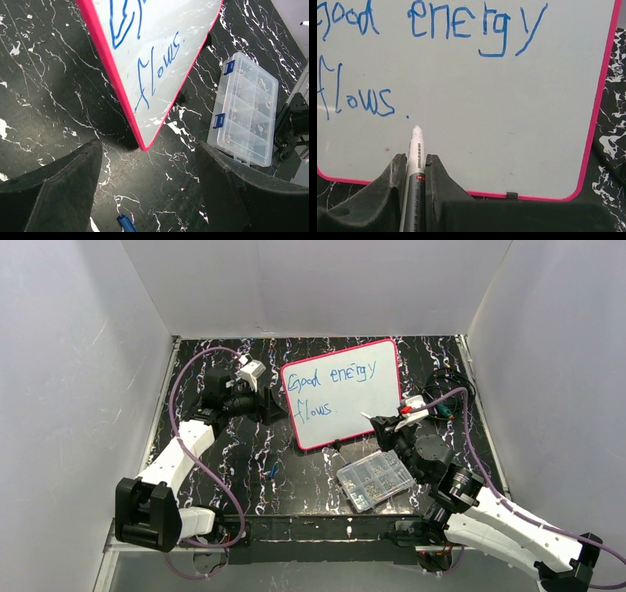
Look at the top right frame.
Judging by eye, the surface at [599, 170] is 0.41 m from the camera.
From the blue marker at [413, 196] to the whiteboard at [493, 118] it is 0.22 m.
The whiteboard at [493, 118] has a depth from the camera of 0.33 m.
Of the blue marker at [413, 196] and the surface at [326, 88], the more remote from the camera is the surface at [326, 88].
A string stretched from the surface at [450, 39] to the surface at [599, 170] would measure 0.28 m.
Looking through the camera, the surface at [448, 55] is about 0.31 m away.
